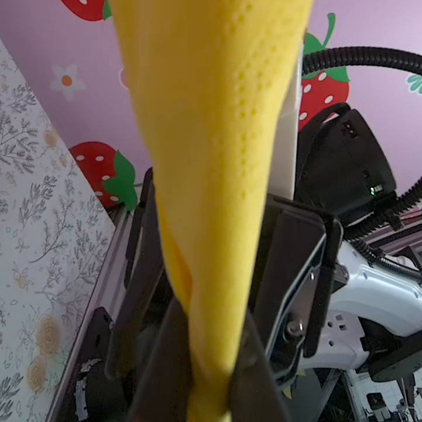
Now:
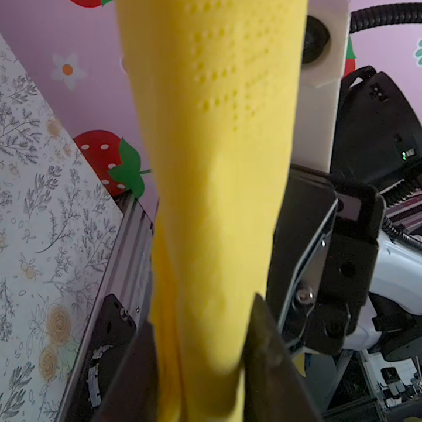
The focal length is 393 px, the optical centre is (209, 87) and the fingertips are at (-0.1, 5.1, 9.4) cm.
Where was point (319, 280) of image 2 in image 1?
[308, 312]
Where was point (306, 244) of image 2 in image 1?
[295, 275]
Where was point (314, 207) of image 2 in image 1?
[300, 240]
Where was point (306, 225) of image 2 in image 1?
[295, 259]
